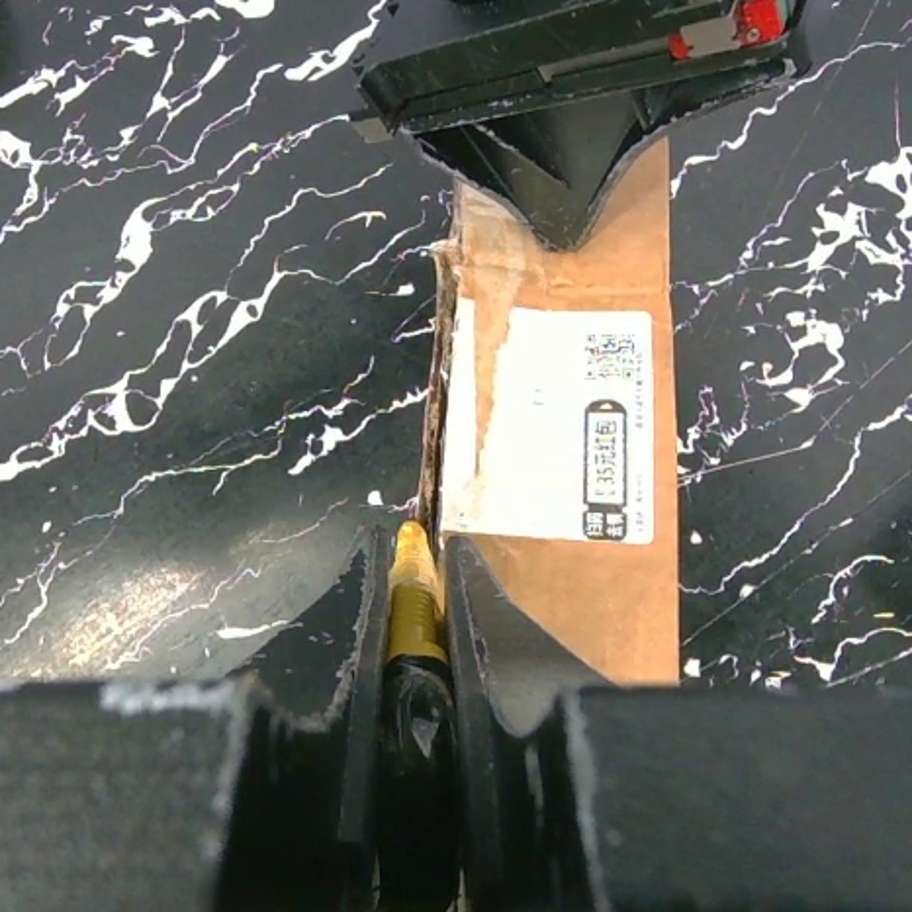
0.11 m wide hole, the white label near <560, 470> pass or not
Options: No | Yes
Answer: Yes
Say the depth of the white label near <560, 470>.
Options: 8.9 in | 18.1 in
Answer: 8.9 in
